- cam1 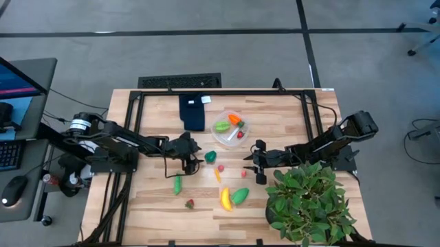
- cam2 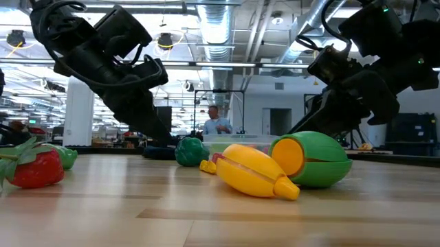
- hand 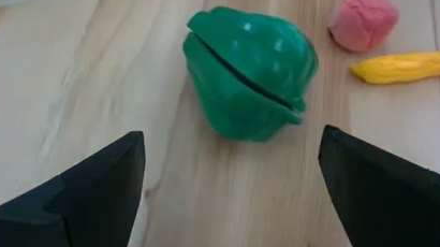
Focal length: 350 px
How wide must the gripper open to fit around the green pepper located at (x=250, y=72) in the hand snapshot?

46 mm

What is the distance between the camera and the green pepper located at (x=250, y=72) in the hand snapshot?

119 mm

